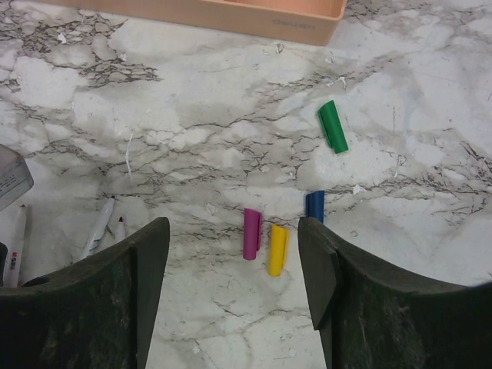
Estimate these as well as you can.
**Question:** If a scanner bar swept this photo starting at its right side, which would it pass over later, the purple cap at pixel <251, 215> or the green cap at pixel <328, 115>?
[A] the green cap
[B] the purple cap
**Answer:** B

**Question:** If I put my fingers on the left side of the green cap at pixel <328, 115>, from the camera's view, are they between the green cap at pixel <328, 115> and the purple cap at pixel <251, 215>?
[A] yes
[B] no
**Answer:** A

